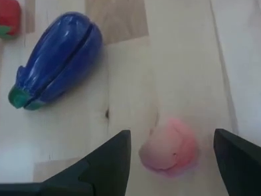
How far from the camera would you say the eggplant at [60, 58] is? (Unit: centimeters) 12.6 cm or so.
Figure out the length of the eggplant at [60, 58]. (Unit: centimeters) That's around 6.9 cm.
